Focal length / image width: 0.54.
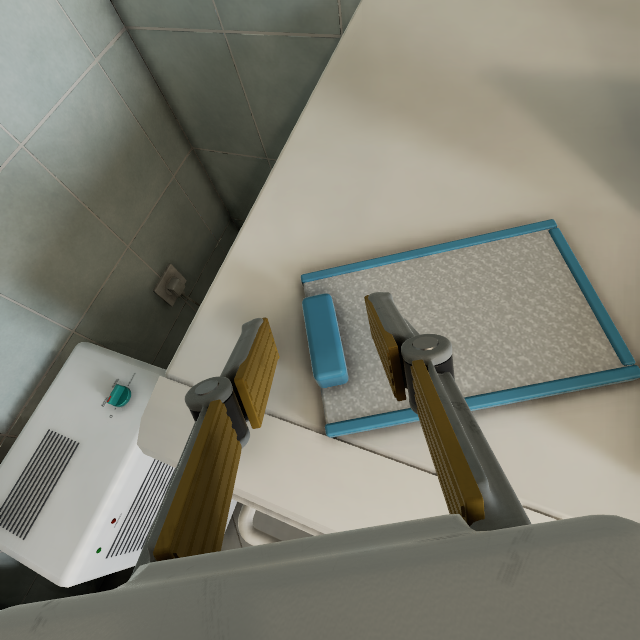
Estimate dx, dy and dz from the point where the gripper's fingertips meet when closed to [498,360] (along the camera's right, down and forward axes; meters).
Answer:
(0.113, 0.015, 0.058)

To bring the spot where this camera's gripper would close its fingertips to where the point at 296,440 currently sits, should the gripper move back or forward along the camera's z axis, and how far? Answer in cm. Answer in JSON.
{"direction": "forward", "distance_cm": 6.5}

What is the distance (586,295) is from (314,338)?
181mm

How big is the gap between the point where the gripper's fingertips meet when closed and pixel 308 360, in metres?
0.088

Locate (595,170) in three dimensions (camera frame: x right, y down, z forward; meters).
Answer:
(0.219, -0.119, 0.288)

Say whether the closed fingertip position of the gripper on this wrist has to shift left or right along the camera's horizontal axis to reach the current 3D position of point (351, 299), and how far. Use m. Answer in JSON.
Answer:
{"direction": "right", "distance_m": 0.023}

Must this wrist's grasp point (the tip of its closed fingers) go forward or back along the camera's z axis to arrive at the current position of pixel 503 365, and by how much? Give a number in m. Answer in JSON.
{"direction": "forward", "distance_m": 0.056}

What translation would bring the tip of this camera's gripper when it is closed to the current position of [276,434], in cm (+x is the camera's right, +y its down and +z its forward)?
(-2.9, 6.5, 6.9)

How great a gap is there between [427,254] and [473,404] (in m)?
0.112

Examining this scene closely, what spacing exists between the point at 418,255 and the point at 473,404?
0.113 metres

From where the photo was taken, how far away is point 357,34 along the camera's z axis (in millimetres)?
413

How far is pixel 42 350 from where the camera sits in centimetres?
66.2

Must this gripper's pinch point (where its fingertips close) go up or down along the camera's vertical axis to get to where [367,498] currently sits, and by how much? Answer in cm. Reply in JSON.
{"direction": "down", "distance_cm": 9.7}

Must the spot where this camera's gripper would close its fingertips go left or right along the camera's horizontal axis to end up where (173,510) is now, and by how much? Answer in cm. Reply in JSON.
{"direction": "left", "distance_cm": 3.4}

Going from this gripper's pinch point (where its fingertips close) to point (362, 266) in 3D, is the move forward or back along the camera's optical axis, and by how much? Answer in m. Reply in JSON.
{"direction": "forward", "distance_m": 0.100}

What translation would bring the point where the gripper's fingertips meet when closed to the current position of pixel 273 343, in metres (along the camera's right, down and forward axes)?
(-0.024, 0.001, 0.015)

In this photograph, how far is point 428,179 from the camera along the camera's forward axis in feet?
1.017

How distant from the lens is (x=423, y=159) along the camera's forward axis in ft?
1.050

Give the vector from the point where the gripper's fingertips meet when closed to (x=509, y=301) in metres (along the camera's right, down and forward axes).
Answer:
(0.128, -0.024, 0.073)

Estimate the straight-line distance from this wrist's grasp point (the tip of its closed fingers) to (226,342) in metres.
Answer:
0.124
